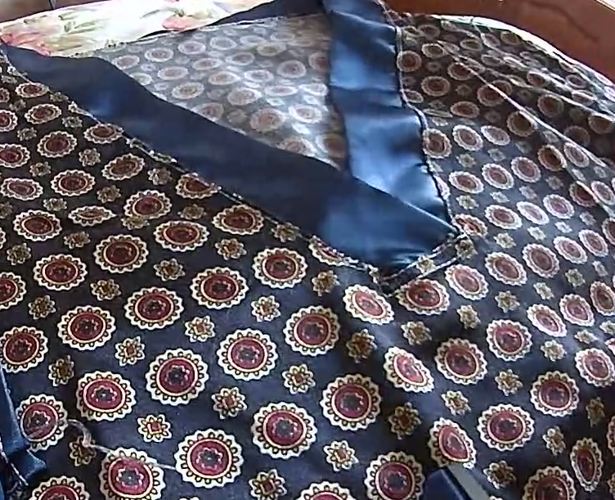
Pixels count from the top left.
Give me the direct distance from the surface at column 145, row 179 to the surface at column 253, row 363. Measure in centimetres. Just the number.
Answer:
8.3
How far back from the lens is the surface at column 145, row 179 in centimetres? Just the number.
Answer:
17.1
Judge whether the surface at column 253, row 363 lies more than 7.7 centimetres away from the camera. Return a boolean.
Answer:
True
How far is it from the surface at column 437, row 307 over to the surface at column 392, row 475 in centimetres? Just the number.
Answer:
5.4
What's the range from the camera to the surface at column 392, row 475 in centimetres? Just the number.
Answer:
10.7
